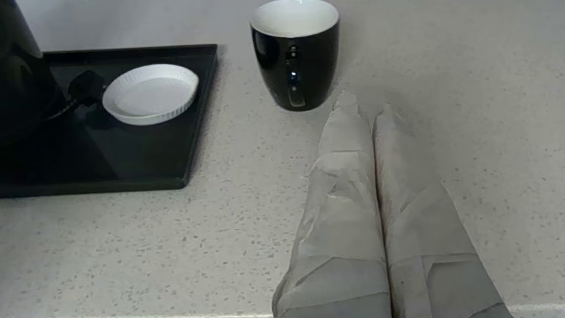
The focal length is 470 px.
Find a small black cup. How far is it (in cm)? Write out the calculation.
Pixel: (294, 22)
Edges: (256, 54), (337, 54)
Apparent span = 337 - 256 = 81 px
Physical span ≈ 7.8 cm
Depth = focal length · physical span / apparent span = 470 · 7.8 / 81 = 45.3 cm
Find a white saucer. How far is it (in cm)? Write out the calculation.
Pixel: (148, 97)
Edges: (103, 94), (194, 94)
Apparent span = 194 - 103 = 91 px
Physical span ≈ 9.6 cm
Depth = focal length · physical span / apparent span = 470 · 9.6 / 91 = 49.6 cm
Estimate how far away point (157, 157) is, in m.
0.44
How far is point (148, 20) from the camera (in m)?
0.67
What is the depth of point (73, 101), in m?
0.51
